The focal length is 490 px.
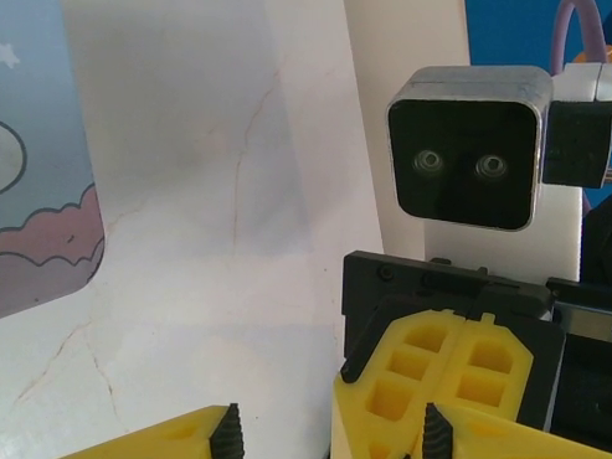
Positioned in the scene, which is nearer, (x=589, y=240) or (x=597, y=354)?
(x=597, y=354)

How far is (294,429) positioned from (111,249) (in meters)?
0.23

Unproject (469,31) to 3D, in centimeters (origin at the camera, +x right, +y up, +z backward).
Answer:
(18.8, 22.7, -55.9)

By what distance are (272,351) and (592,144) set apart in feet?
0.91

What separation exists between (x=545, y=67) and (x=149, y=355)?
51.5 centimetres

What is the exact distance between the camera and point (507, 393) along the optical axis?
0.369 feet

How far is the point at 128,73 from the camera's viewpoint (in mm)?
253

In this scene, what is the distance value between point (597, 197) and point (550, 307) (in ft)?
1.65

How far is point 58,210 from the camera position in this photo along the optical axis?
12.5cm

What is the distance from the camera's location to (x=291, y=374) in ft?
1.26

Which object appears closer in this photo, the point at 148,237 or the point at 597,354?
the point at 597,354

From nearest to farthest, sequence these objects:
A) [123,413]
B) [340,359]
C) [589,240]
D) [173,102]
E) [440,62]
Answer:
1. [589,240]
2. [123,413]
3. [173,102]
4. [340,359]
5. [440,62]

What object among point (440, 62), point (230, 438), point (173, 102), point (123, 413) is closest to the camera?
point (230, 438)

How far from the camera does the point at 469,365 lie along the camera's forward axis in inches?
4.79

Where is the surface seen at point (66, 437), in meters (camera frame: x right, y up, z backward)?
(-0.101, -0.088, -0.204)

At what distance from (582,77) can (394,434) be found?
0.11 m

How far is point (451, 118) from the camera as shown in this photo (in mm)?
130

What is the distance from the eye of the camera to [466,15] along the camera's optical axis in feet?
1.82

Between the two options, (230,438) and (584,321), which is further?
(584,321)

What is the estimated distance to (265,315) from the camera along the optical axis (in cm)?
35.6

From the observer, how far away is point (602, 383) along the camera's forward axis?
14.3 centimetres

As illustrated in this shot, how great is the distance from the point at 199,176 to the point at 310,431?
242 mm

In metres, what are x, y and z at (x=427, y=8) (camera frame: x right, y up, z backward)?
(0.141, 0.257, -0.568)
